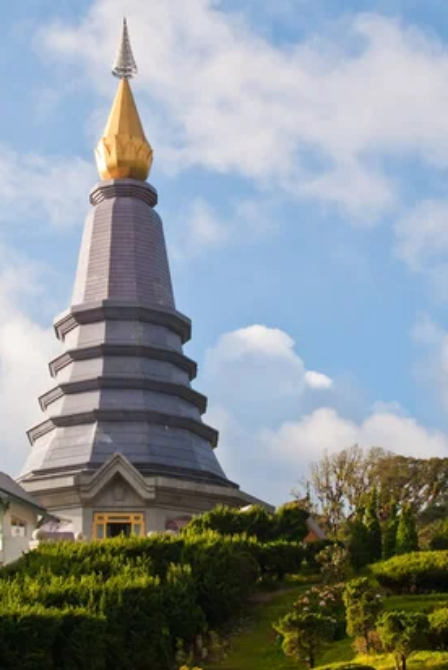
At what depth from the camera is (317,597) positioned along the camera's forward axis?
3566 cm

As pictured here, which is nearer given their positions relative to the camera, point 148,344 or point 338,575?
point 338,575

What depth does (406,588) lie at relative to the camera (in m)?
36.4

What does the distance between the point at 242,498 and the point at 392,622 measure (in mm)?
26971

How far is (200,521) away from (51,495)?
898 cm

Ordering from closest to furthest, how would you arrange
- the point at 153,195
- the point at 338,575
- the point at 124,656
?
the point at 124,656, the point at 338,575, the point at 153,195

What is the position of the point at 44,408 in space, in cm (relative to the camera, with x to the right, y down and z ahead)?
(-878, 358, 5824)

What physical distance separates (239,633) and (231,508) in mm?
13248

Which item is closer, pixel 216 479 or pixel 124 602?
pixel 124 602

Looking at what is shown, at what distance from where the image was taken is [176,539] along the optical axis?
125 feet

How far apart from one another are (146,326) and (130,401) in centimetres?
507

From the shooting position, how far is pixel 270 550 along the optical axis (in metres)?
41.0

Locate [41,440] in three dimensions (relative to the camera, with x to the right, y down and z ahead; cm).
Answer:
(-858, 496, 5590)

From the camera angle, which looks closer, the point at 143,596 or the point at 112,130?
the point at 143,596

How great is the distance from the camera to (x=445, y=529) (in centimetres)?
4707

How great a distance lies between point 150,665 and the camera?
31.4 meters

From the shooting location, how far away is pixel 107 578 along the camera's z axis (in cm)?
3352

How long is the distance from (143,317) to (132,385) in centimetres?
437

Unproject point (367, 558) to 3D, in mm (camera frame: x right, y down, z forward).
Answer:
(5362, 8362, 44249)

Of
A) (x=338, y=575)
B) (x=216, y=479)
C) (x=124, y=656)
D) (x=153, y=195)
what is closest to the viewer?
(x=124, y=656)

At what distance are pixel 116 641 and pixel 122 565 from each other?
16.6 feet

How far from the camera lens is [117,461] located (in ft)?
158

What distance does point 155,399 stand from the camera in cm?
5538
